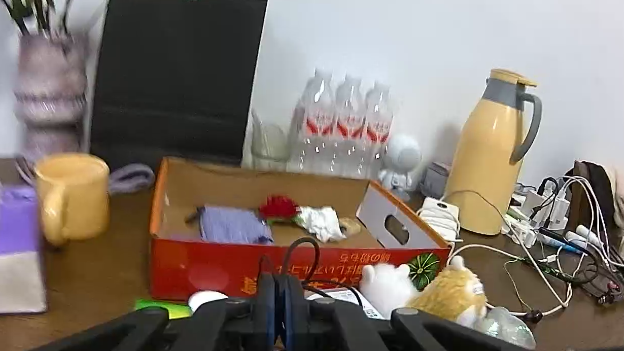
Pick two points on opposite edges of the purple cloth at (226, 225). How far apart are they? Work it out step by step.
True size: about 9.8 cm
Edges: (196, 223), (269, 228)
Apparent size = sqrt((269 - 196)^2 + (228 - 223)^2) = 73 px
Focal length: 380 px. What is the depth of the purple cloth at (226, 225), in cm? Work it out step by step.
Distance from the camera = focal length * true size / apparent size = 380 * 9.8 / 73 = 51.0 cm
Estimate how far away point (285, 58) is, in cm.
67.5
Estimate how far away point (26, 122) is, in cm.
50.2
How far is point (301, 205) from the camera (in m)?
0.58
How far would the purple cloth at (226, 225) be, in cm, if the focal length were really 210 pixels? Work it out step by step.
Distance from the camera = focal length * true size / apparent size = 210 * 9.8 / 73 = 28.2 cm
